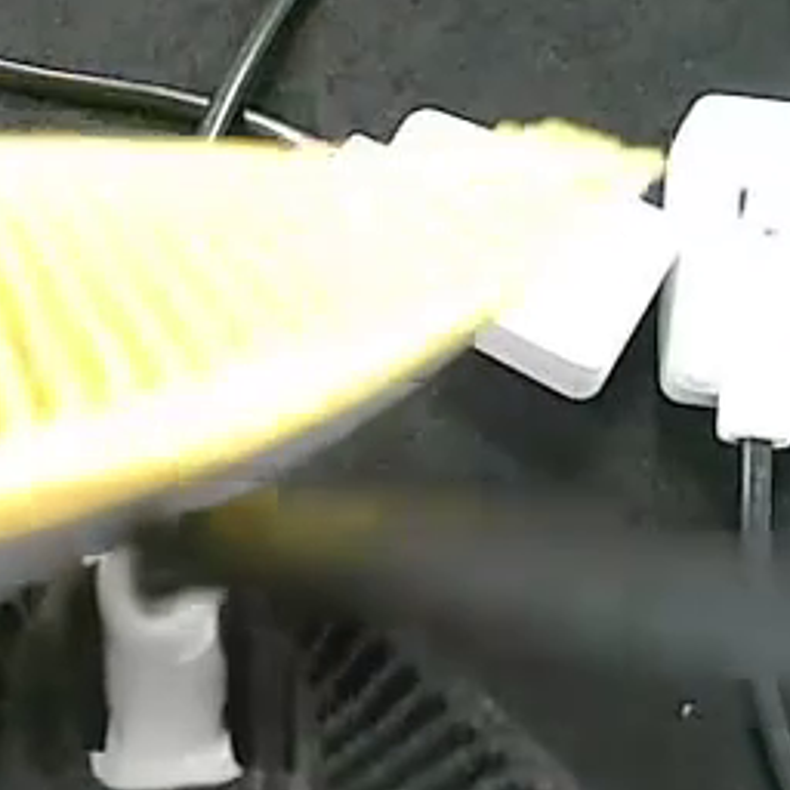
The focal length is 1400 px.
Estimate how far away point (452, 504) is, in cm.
23.4
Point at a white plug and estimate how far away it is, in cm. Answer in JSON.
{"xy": [766, 199], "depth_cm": 22.9}
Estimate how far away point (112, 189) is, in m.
0.090
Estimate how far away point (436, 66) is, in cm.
25.9
